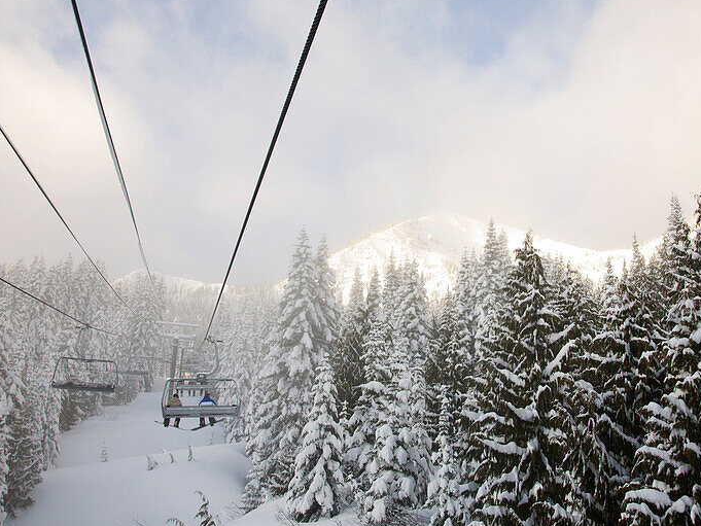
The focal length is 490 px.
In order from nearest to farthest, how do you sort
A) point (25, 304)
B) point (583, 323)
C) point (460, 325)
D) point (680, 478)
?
point (680, 478) < point (583, 323) < point (460, 325) < point (25, 304)

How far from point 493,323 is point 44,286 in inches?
2768

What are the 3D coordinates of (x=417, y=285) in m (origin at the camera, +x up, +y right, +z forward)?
(-1.74, 5.30, 36.75)

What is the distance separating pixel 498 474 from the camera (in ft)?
52.8

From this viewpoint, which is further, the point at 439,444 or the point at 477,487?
the point at 439,444

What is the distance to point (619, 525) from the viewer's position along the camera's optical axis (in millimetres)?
13534

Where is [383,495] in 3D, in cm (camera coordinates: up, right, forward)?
(-1155, 182, 2476)

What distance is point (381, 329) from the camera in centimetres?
3053

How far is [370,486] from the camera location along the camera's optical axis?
27.2 meters

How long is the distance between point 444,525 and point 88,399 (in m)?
65.5

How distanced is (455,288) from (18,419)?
1481 inches

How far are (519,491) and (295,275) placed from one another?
946 inches

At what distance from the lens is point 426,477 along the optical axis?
1059 inches

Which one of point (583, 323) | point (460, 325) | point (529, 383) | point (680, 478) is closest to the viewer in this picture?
point (680, 478)

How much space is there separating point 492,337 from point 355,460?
15.5 m

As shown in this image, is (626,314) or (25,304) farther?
(25,304)

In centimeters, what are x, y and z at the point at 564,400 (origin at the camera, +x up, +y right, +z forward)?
(-446, 695, 1509)

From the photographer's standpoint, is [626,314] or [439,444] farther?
[439,444]

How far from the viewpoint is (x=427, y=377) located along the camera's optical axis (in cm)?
3064

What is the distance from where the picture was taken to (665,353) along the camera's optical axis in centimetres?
1132

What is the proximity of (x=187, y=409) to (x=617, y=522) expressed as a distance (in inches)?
667

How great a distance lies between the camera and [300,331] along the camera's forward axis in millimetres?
34987

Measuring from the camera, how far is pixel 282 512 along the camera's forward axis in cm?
3030
